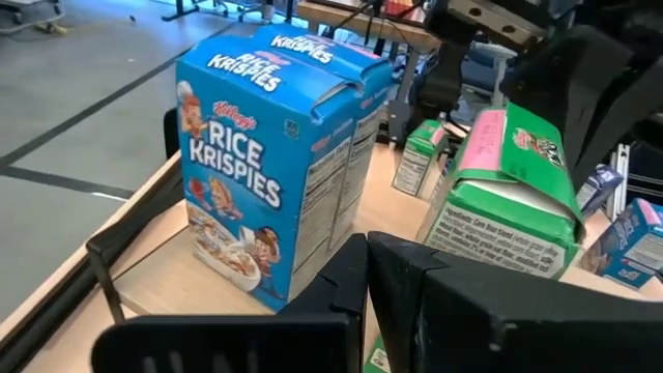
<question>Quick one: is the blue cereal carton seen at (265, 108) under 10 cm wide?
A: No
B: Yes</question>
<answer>B: Yes</answer>
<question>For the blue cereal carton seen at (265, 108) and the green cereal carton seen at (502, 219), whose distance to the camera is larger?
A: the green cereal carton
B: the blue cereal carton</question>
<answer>B: the blue cereal carton</answer>
